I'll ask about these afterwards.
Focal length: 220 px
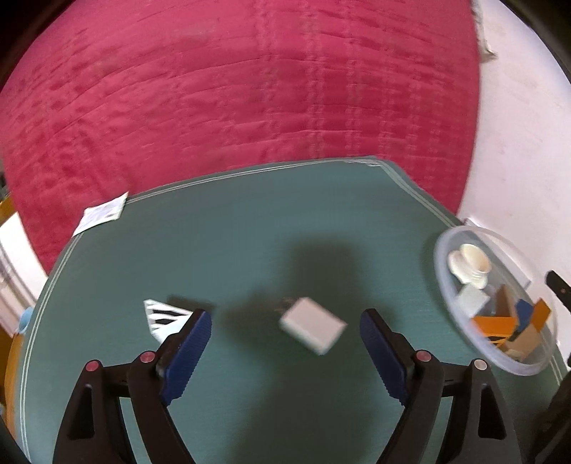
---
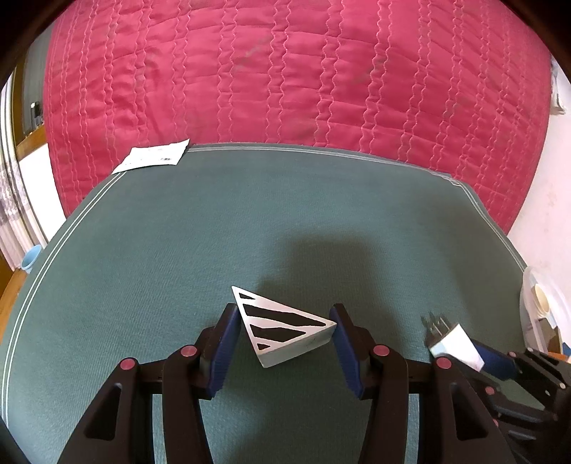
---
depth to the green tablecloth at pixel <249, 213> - 231 mm
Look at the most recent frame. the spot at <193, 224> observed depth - 213 mm
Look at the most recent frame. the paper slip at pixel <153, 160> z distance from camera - 325 mm
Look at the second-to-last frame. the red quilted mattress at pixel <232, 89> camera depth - 362 mm
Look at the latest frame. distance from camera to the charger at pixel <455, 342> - 115 mm
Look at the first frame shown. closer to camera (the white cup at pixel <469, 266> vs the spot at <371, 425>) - the spot at <371, 425>
